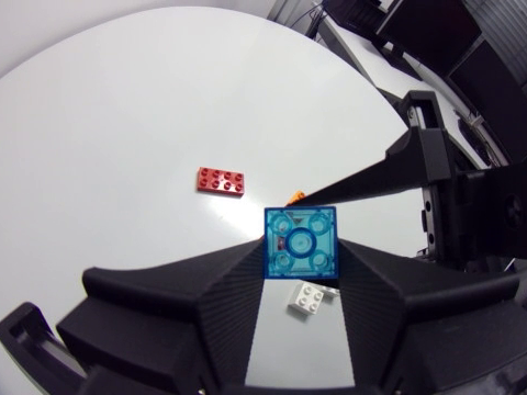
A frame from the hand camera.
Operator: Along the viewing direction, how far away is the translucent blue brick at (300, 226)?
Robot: About 10.3 centimeters
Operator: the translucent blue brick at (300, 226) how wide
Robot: About 3.0 centimeters
